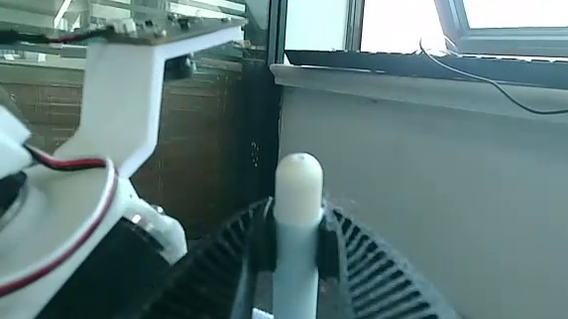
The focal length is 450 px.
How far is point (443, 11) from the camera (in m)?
1.02
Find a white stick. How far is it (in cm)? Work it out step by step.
Position in the image: (299, 173)
Edge pixels: (277, 259), (316, 260)
Size in pixels = √((316 − 277)² + (260 − 259)²) = 39 px
True size ≈ 1.1 cm
Depth = focal length × true size ÷ size in pixels = 450 × 1.1 ÷ 39 = 12.7 cm
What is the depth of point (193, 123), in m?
0.71
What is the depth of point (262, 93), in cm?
76.3
